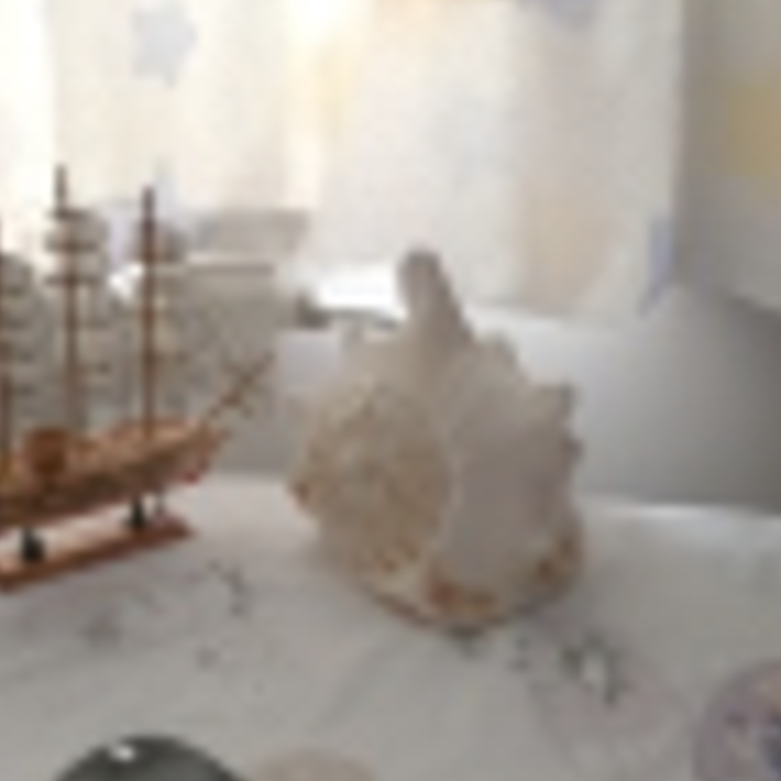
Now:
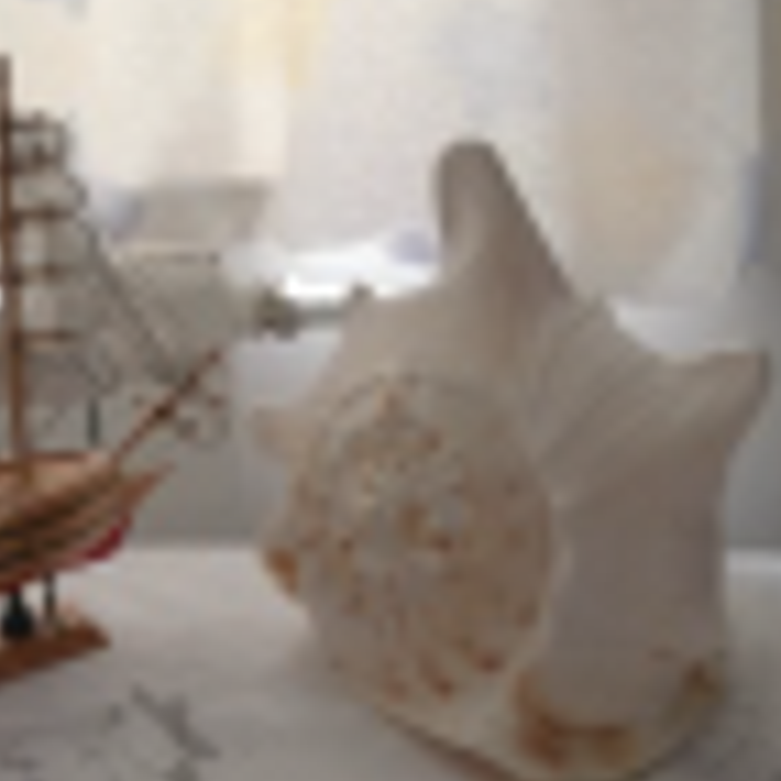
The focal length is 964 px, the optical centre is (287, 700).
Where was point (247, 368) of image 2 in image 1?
[287, 359]
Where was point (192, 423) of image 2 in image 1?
[250, 407]
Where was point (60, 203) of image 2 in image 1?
[180, 278]
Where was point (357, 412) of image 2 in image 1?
[348, 407]
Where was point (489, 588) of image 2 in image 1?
[414, 511]
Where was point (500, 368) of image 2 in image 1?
[427, 388]
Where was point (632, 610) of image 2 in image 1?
[493, 527]
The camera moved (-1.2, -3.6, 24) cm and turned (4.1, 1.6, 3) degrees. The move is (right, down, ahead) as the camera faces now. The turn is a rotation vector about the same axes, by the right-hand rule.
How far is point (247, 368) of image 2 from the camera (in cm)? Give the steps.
Match in image 1: (287, 359)
Lens distortion: too large to triangulate
Depth by eye ≈ 57.9 cm
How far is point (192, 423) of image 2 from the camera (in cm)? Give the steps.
Match in image 1: (250, 407)
Lens distortion: too large to triangulate
Depth by eye ≈ 36.4 cm
